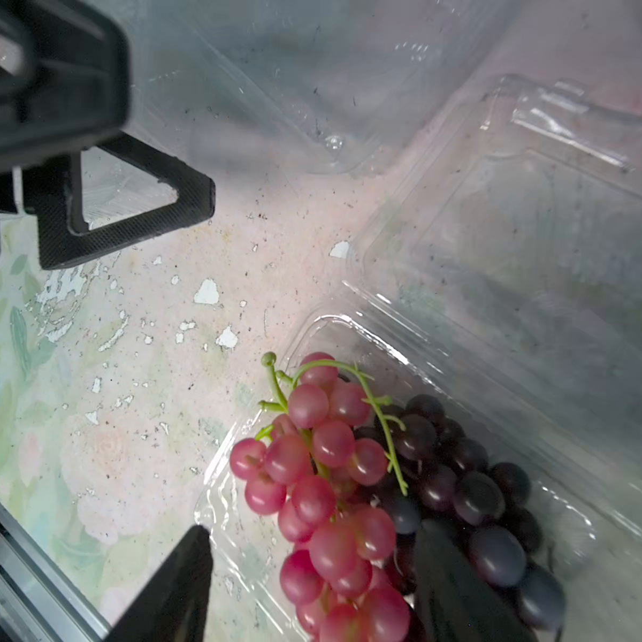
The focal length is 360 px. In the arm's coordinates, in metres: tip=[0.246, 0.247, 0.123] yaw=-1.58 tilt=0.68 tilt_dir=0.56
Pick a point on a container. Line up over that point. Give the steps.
Container: at (578, 282)
Spot straight below the gripper: (358, 477)
Gap right in the image ≈ 0.090 m
Gap up in the image ≈ 0.079 m
Image right, in the arm's axes = (cos(yaw), sin(yaw)) = (cos(-1.58), sin(-1.58)) = (-0.009, -1.000)
Image up, in the arm's axes = (-sin(yaw), cos(yaw)) = (1.000, -0.009)
Move = gap right * image right + gap up * image up = 0.090 * (-0.009, -1.000) + 0.079 * (1.000, -0.009) = (0.078, -0.091) m
Target = tip + move = (0.246, 0.247) + (0.078, -0.091) = (0.324, 0.156) m
Length of the move = sqrt(0.078^2 + (-0.091)^2) = 0.120 m
Lined up before moving (within 0.02 m)? 0.120 >= 0.02, so no
